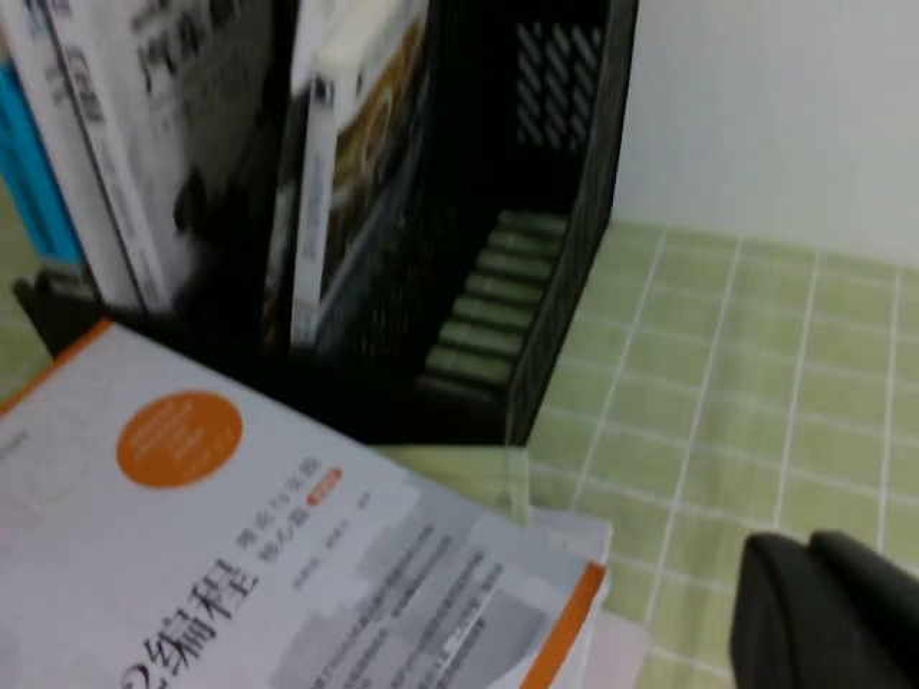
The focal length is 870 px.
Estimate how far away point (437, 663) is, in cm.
28.4
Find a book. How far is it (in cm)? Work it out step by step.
Position in the image: (30, 39)
Endpoints: (50, 161), (88, 148)
Span in pixels = √((88 - 50)² + (161 - 148)²) = 40 px
Real span ≈ 1.6 cm
Distance = focal length · real span / span in pixels = 870 · 1.6 / 40 = 34.8 cm
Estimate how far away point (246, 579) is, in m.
0.31
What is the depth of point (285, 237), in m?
0.39
